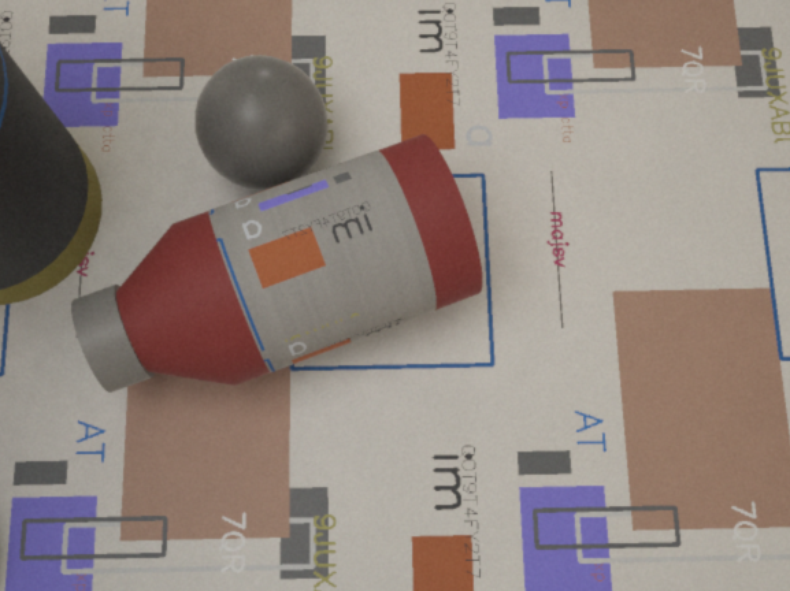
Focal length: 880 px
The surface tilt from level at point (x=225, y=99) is 24°.
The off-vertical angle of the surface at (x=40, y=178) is 0°.
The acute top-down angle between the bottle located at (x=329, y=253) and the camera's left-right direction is 21°.
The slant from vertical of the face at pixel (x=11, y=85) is 0°.
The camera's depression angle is 74°.
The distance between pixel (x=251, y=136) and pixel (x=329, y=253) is 0.05 m.
